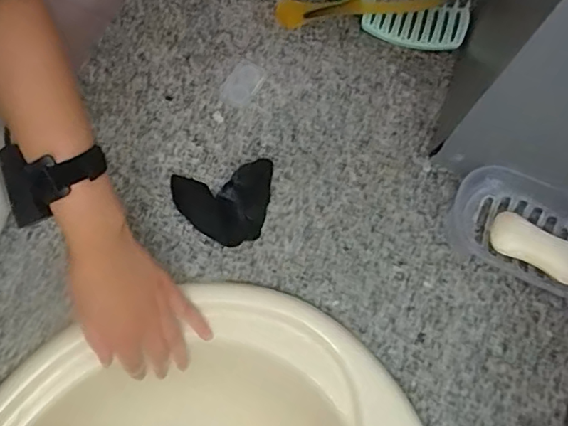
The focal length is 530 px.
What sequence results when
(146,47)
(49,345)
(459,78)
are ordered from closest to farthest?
(49,345) < (146,47) < (459,78)

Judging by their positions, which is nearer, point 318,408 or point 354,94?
point 318,408

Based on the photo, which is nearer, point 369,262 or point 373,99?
point 369,262

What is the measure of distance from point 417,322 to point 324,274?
0.10 metres

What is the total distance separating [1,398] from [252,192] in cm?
29.4

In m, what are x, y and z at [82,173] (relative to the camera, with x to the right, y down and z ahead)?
(-0.159, -0.031, 0.403)

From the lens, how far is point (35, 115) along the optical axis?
379mm

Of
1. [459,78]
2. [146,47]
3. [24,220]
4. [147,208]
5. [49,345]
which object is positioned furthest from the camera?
[459,78]

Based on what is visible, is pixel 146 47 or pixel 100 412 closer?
pixel 100 412

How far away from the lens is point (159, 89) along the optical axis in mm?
587

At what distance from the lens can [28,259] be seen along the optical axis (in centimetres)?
51.8

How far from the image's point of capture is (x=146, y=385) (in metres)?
0.55

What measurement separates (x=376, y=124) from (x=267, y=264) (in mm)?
207

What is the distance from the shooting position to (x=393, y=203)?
58.2 cm

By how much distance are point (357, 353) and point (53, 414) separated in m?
0.28

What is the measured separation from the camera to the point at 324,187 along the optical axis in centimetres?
57.6

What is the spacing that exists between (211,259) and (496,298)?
0.29 meters

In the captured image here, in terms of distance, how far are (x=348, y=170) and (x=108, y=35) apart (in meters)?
0.33

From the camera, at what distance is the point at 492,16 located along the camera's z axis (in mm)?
638

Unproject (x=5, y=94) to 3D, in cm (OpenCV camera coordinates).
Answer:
(-20.7, -8.7, 36.7)

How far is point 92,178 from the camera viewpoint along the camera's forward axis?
40.6cm

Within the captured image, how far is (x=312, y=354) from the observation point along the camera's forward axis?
1.703 feet

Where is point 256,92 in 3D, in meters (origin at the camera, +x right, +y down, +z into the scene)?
(-0.032, -0.139, 0.596)
